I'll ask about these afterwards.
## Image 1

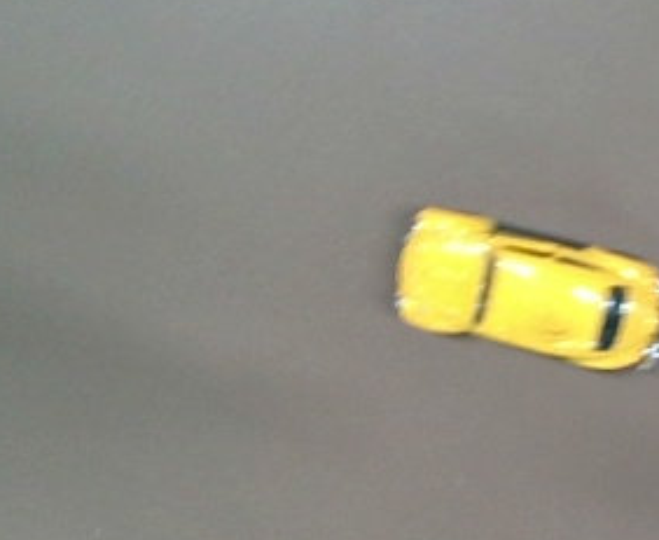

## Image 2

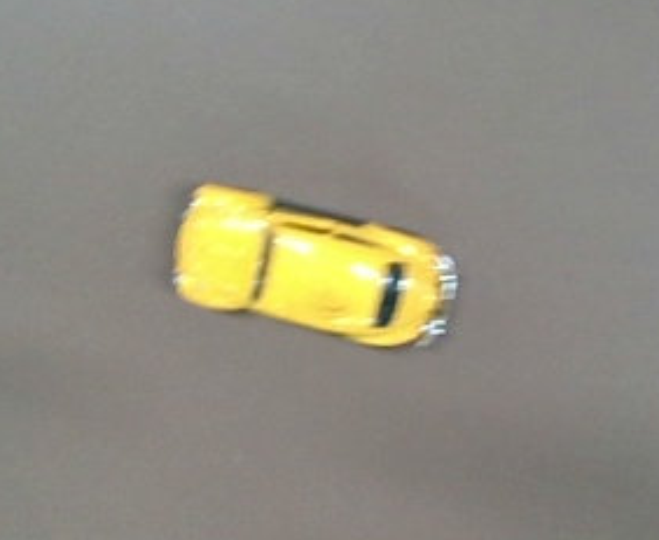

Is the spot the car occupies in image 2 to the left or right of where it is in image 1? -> left
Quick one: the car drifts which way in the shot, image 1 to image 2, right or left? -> left
